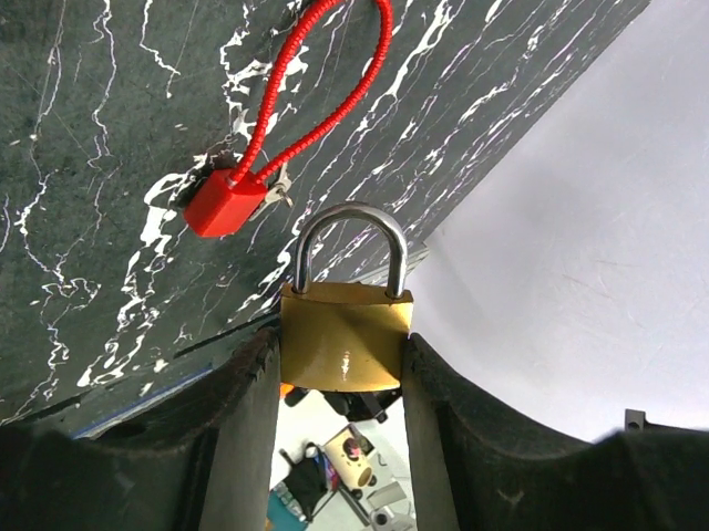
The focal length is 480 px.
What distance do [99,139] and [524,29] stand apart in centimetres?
30.9

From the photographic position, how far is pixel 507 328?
77.0 cm

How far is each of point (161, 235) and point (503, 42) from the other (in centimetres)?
27.2

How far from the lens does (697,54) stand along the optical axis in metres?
0.549

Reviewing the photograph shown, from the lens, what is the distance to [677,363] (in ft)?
2.109

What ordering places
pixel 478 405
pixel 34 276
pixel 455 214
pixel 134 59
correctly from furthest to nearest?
pixel 455 214 → pixel 34 276 → pixel 134 59 → pixel 478 405

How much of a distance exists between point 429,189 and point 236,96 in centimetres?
35.5

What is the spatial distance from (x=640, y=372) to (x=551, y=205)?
0.876 ft

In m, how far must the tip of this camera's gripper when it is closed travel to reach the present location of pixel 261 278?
0.263

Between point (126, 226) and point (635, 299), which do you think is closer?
point (126, 226)

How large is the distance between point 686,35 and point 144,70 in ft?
2.061

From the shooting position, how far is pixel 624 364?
2.241 feet

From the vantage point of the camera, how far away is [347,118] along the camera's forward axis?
11.11 inches

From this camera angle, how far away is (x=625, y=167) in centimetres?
61.8

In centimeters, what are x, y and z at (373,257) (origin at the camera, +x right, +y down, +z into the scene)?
(2.4, -1.0, 60.5)

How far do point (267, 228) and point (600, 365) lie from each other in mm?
587

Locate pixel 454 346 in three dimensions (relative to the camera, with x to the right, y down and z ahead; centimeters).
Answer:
(17.5, 14.2, 83.7)

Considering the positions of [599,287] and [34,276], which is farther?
[599,287]

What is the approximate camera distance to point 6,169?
6.10 inches

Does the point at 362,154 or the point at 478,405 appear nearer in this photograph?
the point at 478,405

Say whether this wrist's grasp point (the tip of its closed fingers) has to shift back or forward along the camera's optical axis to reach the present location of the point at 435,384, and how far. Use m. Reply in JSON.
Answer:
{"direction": "back", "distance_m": 0.060}

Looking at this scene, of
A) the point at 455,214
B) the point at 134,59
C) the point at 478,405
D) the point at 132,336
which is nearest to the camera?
the point at 478,405

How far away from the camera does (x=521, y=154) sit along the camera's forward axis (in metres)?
0.676

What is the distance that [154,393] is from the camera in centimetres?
45.6

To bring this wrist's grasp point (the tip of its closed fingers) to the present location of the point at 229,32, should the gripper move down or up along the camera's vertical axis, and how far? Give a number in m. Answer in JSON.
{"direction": "up", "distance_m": 0.104}

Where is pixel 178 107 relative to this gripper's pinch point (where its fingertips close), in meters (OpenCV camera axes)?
(-0.064, -0.081, 0.036)

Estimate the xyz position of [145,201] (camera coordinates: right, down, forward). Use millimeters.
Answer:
(-96, -29, 218)
